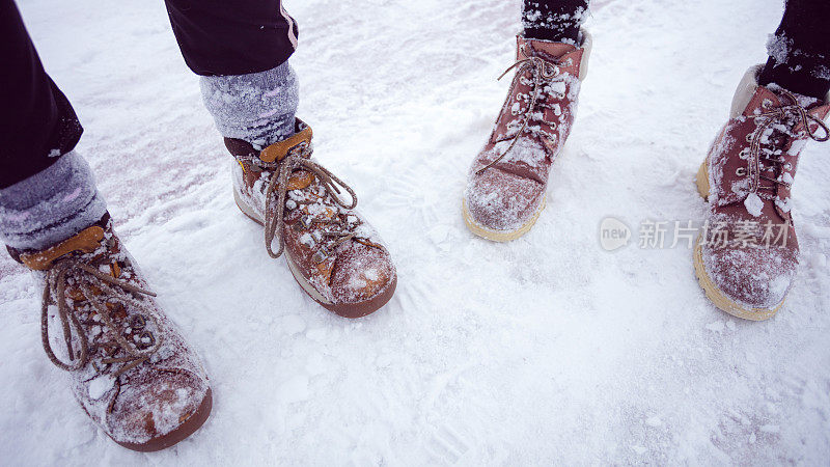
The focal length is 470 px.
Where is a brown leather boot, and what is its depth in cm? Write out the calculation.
Position in the image: (118, 344)
Edges: (58, 244), (174, 443)
Size in pixels = √((174 - 58)² + (443 - 244)²) = 230 px
Real size ≈ 21.5 cm
Depth = focal length · real size / size in pixels = 470 · 21.5 / 230 = 43.9 cm
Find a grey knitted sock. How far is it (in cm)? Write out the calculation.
Position in the image: (253, 104)
Edges: (204, 102), (296, 107)
Size in pixels = √((296 - 204)² + (107 - 102)²) = 92 px
Real size ≈ 9.4 cm
Depth = focal length · real size / size in pixels = 470 · 9.4 / 92 = 48.0 cm
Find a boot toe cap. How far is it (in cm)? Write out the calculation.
Position in the image: (752, 274)
Edges: (706, 266), (792, 280)
Size in pixels = √((792 - 706)² + (280 - 266)²) = 87 px
Real size ≈ 9.5 cm
Depth = focal length · real size / size in pixels = 470 · 9.5 / 87 = 51.3 cm
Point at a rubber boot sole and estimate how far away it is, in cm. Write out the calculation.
Position in the image: (312, 292)
Edges: (233, 198), (372, 312)
Size in pixels = √((372 - 233)² + (312 - 198)²) = 180 px
Real size ≈ 19.1 cm
Depth = focal length · real size / size in pixels = 470 · 19.1 / 180 = 49.9 cm
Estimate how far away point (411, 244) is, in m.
0.604
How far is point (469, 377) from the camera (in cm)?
49.4
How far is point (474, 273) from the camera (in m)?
0.571
